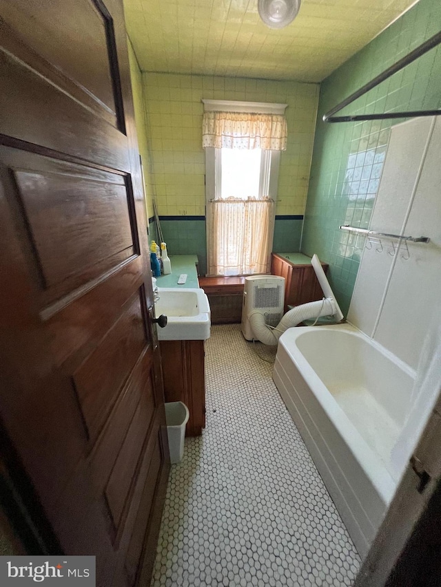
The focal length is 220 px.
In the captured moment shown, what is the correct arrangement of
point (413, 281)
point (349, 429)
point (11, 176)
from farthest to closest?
point (413, 281), point (349, 429), point (11, 176)

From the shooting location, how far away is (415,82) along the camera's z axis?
4.32 feet

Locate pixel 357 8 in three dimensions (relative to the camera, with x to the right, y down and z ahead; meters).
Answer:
(0.84, -1.75, 1.36)

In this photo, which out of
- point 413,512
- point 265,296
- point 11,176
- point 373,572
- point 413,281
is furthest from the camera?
point 265,296

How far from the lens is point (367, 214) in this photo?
172cm

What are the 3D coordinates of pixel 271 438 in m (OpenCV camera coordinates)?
(0.32, 0.92, 1.40)

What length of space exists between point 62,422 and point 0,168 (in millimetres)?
376

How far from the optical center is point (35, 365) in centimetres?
31

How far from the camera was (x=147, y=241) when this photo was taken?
0.85 meters

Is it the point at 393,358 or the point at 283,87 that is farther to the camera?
the point at 283,87

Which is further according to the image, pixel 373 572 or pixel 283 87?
pixel 283 87

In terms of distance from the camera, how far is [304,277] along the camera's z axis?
226cm

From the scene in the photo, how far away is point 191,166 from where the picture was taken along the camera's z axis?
2.34m

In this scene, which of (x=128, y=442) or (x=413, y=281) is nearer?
(x=128, y=442)

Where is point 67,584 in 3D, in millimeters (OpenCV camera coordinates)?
(-264, 505, 383)

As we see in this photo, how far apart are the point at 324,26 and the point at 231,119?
0.93 m

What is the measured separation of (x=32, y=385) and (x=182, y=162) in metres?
2.51

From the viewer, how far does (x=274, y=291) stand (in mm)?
2156

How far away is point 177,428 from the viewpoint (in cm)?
113

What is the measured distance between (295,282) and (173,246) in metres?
1.42

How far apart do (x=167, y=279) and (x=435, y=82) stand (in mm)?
1990

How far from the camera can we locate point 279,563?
0.91 metres

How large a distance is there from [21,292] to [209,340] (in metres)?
2.15
